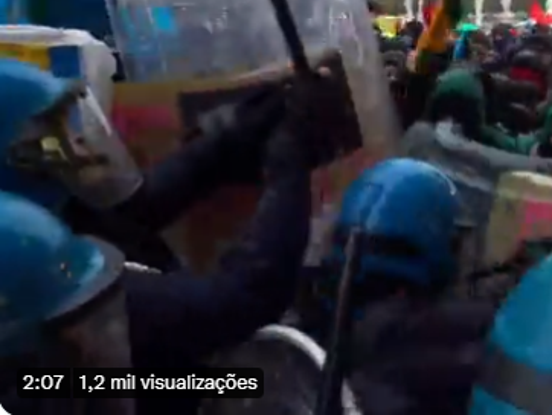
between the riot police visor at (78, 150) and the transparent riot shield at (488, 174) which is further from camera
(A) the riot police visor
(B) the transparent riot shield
B
